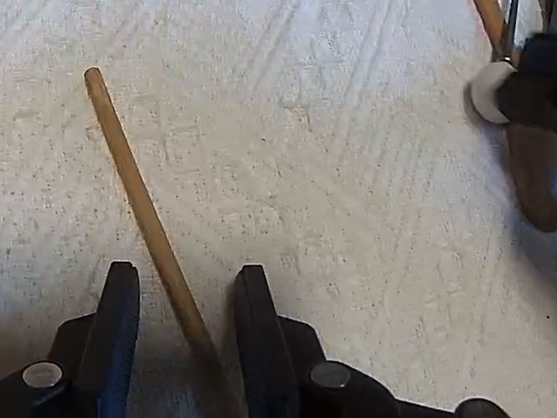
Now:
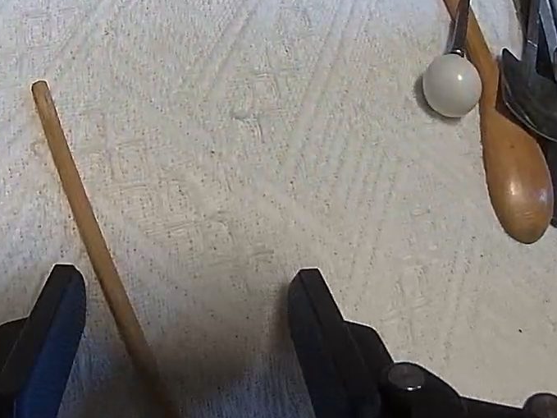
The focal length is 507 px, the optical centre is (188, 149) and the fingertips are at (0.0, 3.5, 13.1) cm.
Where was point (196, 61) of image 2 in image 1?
[244, 51]
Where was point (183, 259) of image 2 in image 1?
[236, 243]
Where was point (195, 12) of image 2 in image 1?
[242, 4]
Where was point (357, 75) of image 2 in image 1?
[396, 69]
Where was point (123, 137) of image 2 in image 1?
[176, 123]
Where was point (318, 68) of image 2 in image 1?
[360, 61]
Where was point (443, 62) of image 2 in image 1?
[475, 57]
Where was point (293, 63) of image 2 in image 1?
[336, 56]
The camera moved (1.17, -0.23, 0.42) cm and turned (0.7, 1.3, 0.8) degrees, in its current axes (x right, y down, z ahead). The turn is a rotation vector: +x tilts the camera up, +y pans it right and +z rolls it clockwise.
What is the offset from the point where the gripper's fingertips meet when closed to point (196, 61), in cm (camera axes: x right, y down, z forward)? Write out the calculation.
In image 1: (244, 51)
Lens distortion: small
Corrected for the turn = (244, 51) rotated by (-0.7, -1.3, -0.8) degrees = (231, 57)
Parallax in x = 231 - 196 = 35 px
Pixels from centre = 231 - 188 = 43 px
Depth = (focal length * move right - pixels from centre * move ahead) / parallax = (507 * 1.17 - 43 * 0.42) / 35 = (593.19 - 18.06) / 35 = 575.13 / 35 = 16.4 cm
Right of the camera = (x - centre x) * depth / focal length = (196 - 188) * 16.4 / 507 = 0.3 cm
Down from the camera = (y - centre y) * depth / focal length = (61 - 149) * 16.4 / 507 = -2.8 cm
From the fingertips = (right, down, depth) - fingertips = (0.3, -2.8, 16.4) - (0.0, 3.5, 13.1) = (0.3, -6.3, 3.3) cm
If I closed now, would that point be between the fingertips? no
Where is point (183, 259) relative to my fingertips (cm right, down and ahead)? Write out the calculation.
In image 1: (236, 243)
Lens distortion: small
Corrected for the turn = (236, 243) rotated by (-0.7, -1.3, -0.8) degrees = (226, 249)
Parallax in x = 226 - 183 = 43 px
Pixels from centre = 226 - 188 = 38 px
Depth = (focal length * move right - pixels from centre * move ahead) / parallax = (507 * 1.17 - 38 * 0.42) / 43 = (593.19 - 15.96) / 43 = 577.23 / 43 = 13.4 cm
Right of the camera = (x - centre x) * depth / focal length = (183 - 188) * 13.4 / 507 = -0.1 cm
Down from the camera = (y - centre y) * depth / focal length = (259 - 149) * 13.4 / 507 = 2.9 cm
From the fingertips = (right, down, depth) - fingertips = (-0.1, 2.9, 13.4) - (0.0, 3.5, 13.1) = (-0.1, -0.6, 0.3) cm
If I closed now, would that point be between the fingertips? yes
